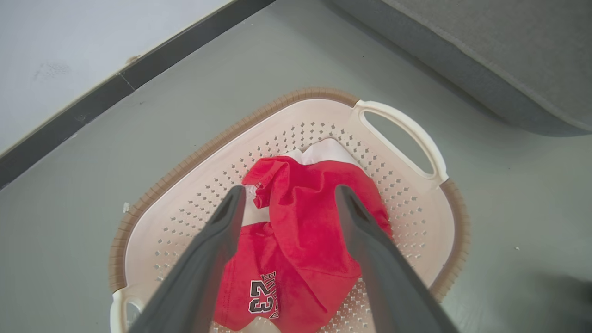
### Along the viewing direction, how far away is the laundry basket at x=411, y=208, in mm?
approx. 229 millimetres

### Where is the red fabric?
The red fabric is in the basket.

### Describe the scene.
A pale plastic basket with a tan rim and perforated sides sits on a grey floor, holding red and white fabric. Two dark gripper fingers reach in from the bottom of the view. A grey piece that looks upholstered is at the upper right, and a dark strip runs along the floor's edge at the upper left.

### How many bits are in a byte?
Eight bits

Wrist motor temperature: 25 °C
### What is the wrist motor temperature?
25 °C

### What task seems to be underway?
The gripper seems to be picking up clothing from, or placing it into, a basket.

